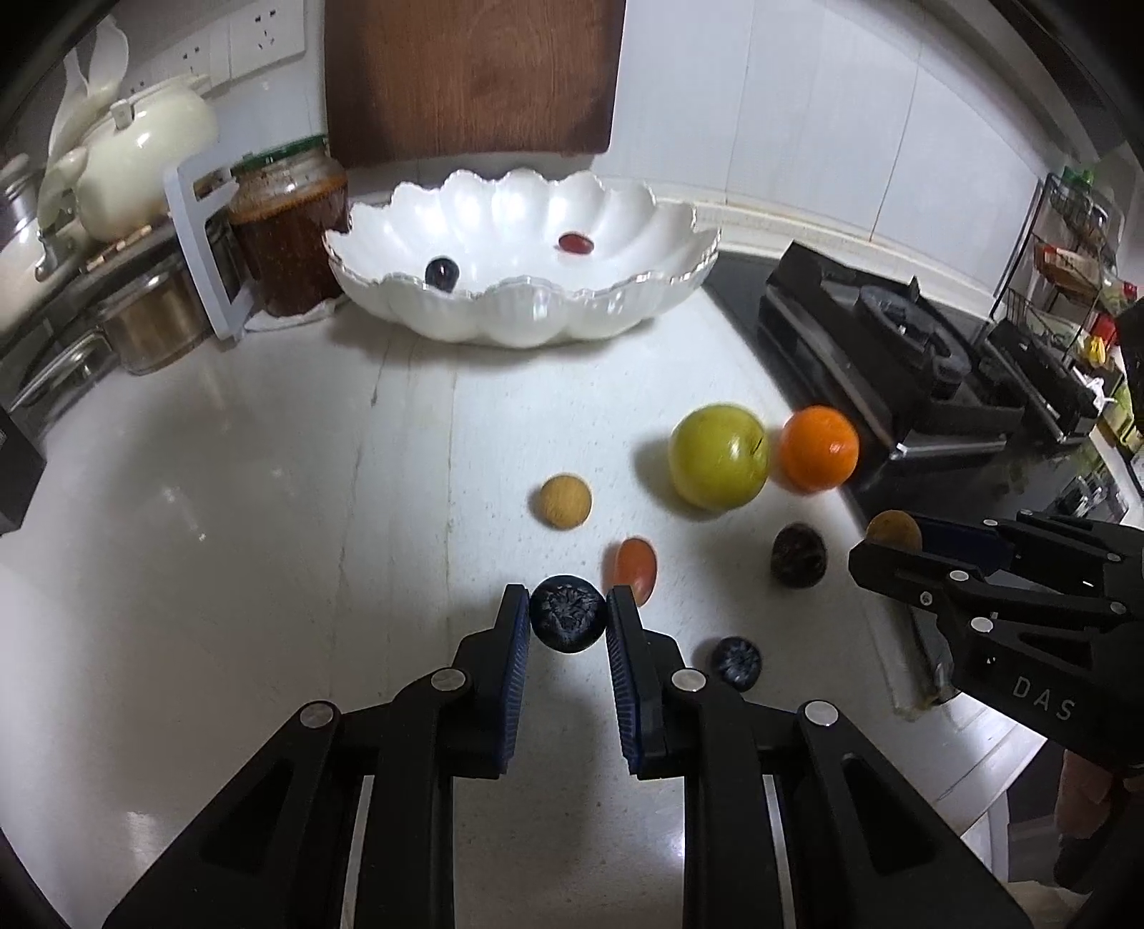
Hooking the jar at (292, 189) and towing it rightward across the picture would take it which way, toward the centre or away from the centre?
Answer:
Toward the centre
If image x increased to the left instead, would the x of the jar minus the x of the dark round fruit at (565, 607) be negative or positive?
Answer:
Positive
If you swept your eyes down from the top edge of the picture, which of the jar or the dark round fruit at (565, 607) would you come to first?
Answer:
The jar
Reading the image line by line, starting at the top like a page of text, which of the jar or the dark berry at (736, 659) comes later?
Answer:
The dark berry
